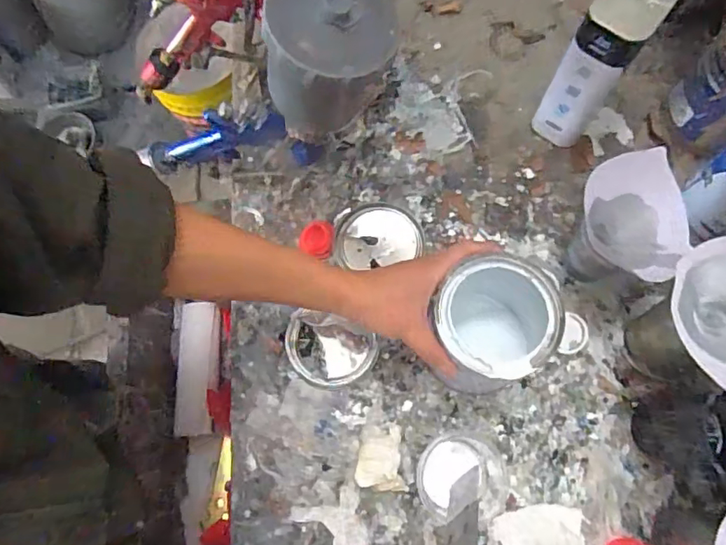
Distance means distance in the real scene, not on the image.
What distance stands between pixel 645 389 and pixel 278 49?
0.484 metres

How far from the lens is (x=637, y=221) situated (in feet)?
1.727

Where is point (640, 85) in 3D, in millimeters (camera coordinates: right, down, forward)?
(351, -236, 667)

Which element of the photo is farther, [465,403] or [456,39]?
[456,39]

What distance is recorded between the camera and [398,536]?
0.516m

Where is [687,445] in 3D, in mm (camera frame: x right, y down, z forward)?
(293, 156, 475)

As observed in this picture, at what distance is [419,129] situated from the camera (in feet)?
2.145

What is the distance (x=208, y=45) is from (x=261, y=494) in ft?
1.692

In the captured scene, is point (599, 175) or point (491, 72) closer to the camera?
point (599, 175)

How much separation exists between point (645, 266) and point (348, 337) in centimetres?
30.1

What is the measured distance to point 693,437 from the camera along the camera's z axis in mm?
472

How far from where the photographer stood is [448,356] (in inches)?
17.68

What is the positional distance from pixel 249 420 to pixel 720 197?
0.542m

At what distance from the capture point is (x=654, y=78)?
658mm

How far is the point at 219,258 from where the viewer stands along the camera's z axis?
41.5cm

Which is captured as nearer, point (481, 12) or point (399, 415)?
point (399, 415)

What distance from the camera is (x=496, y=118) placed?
66.4 cm

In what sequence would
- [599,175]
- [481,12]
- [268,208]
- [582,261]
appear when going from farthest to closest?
[481,12] > [268,208] > [582,261] > [599,175]

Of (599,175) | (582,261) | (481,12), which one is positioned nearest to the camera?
(599,175)

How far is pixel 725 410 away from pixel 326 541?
1.261 ft

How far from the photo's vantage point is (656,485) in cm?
52.5

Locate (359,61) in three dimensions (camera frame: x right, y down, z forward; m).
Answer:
(-0.002, -0.155, 0.394)

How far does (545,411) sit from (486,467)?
8.6cm
